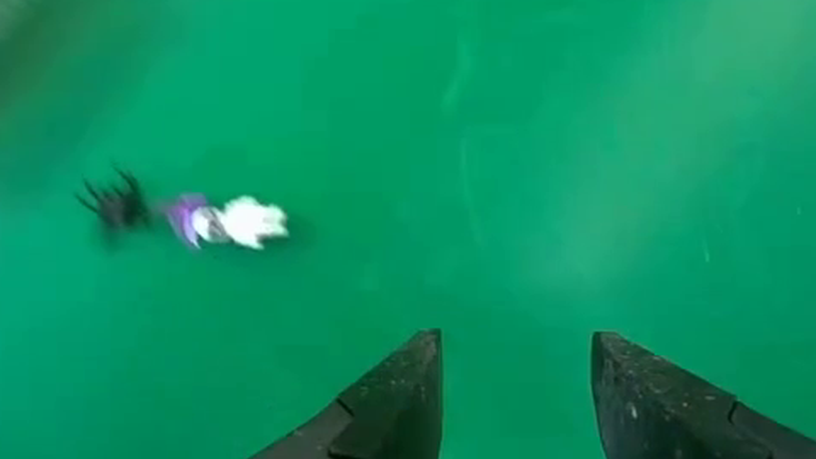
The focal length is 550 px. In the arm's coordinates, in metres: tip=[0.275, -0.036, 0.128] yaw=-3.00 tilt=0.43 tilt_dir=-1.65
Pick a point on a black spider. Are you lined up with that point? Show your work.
Black spider: at (118, 204)
Spot straight below the gripper: (463, 322)
Offset right in the picture ~ -0.148 m
Offset up in the picture ~ 0.051 m
Picture right, in the arm's axes = (cos(yaw), sin(yaw)) = (cos(-3.00), sin(-3.00)) = (-0.990, -0.141)
Picture up, in the arm's axes = (-sin(yaw), cos(yaw)) = (0.141, -0.990)
Move = offset right * picture right + offset up * picture up = -0.148 * (-0.990, -0.141) + 0.051 * (0.141, -0.990) = (0.154, -0.030) m
New position = tip + move = (0.275, -0.036) + (0.154, -0.030) = (0.429, -0.066) m
Length of the move = sqrt(0.154**2 + (-0.030)**2) = 0.157 m
Lined up (within 0.02 m)? 0.157 >= 0.02, so no
